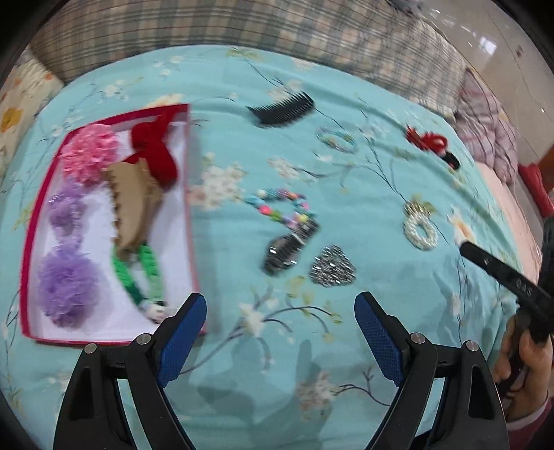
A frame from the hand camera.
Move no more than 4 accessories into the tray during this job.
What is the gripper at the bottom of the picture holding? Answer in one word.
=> Nothing
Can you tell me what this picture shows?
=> A bed with a light blue floral sheet holds a pink-rimmed tray of colourful scrunchies, with a black comb, bracelets and other small accessories scattered beside it, while black gripper fingers reach in from the bottom and a hand with another black device is at the right.
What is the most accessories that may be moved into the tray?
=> At most 4 accessories may be moved into the tray.
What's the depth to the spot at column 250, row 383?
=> The spot at column 250, row 383 sits about 5.5 inches away.
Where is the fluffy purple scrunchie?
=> It is in the white tray with the dark pink rim.
